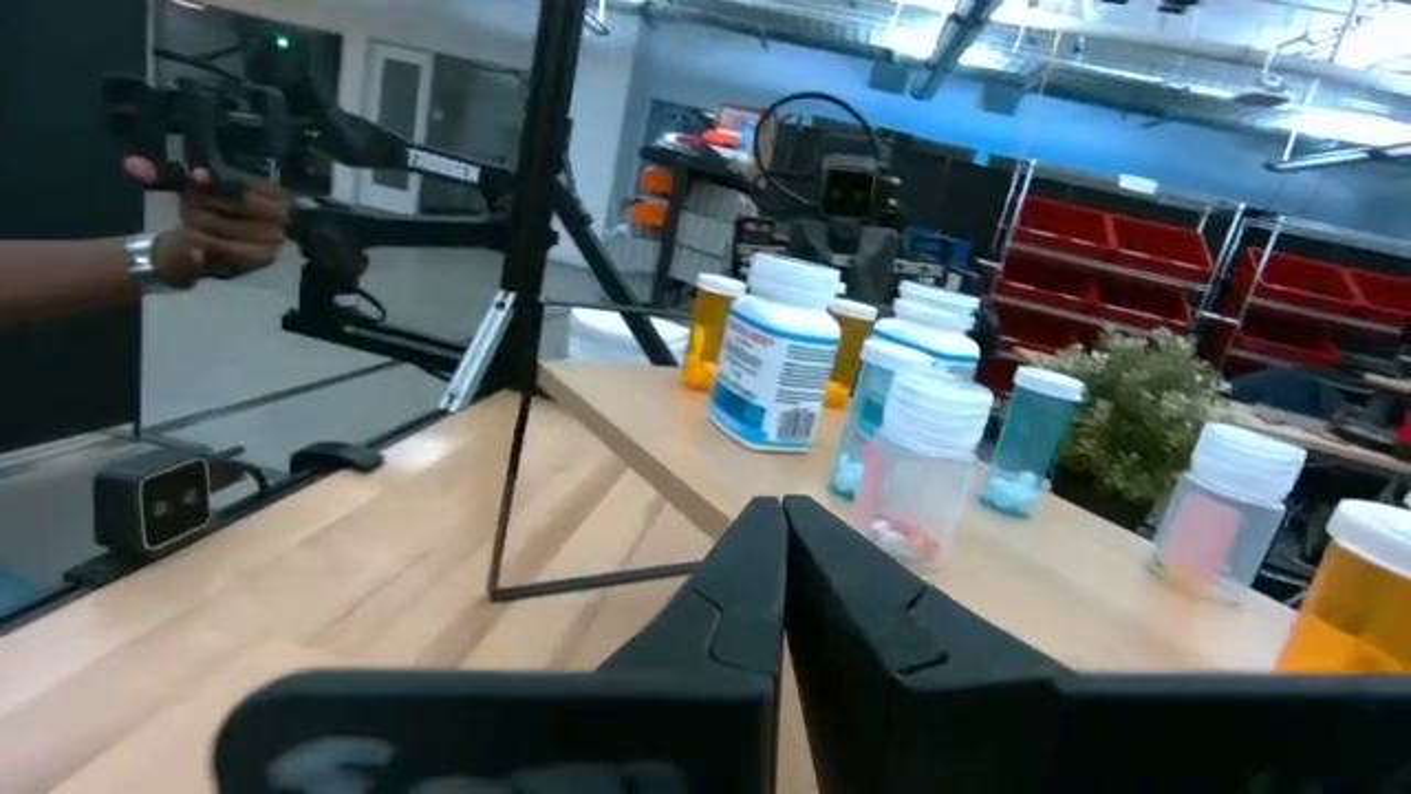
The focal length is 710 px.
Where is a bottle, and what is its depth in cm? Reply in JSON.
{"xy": [781, 329], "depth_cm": 29.7}
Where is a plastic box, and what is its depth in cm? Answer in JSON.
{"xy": [1061, 228], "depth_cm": 388.8}
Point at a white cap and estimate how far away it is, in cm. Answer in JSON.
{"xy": [1370, 526], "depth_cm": 14.3}
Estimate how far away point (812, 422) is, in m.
0.32
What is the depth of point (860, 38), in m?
4.51
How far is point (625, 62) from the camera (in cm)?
471.0
